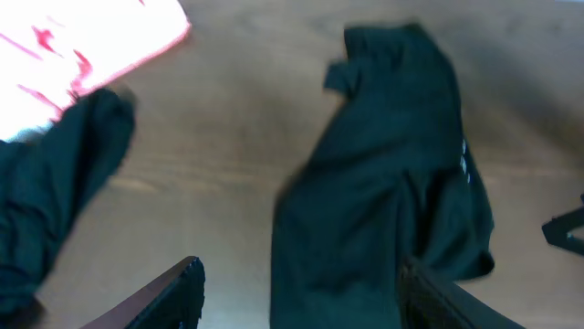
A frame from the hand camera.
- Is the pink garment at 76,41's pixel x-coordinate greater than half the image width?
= no
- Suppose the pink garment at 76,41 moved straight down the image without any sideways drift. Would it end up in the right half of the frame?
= no
